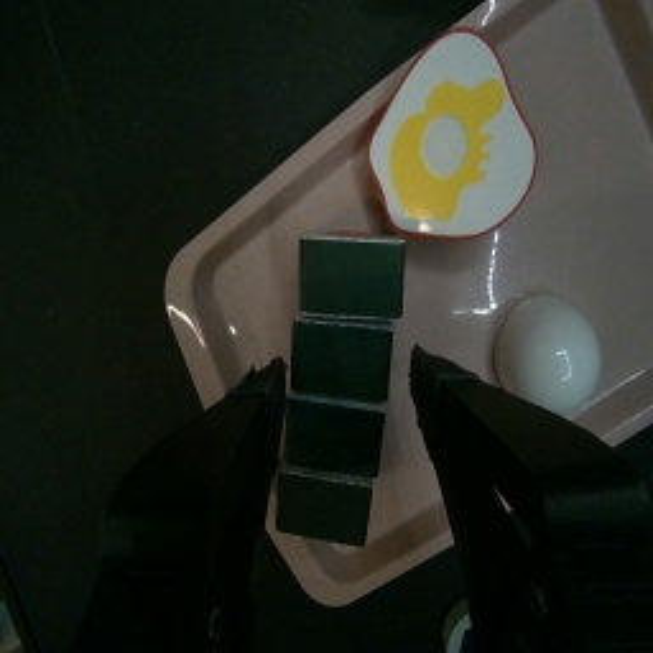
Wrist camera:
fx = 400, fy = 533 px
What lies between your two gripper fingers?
A row of dark green blocks
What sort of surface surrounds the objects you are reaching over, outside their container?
A dark, nearly black surface
What distance is the pink tray at (256, 266) from the camera at (m)? Number only.
0.183
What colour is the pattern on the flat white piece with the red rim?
The pattern is yellow.
